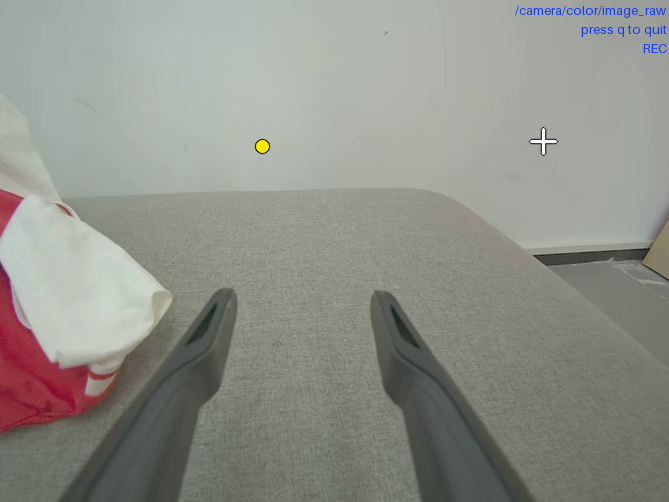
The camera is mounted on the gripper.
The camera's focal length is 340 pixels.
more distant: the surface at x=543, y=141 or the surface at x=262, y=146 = surface at x=543, y=141
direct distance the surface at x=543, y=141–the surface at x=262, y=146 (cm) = 62.1
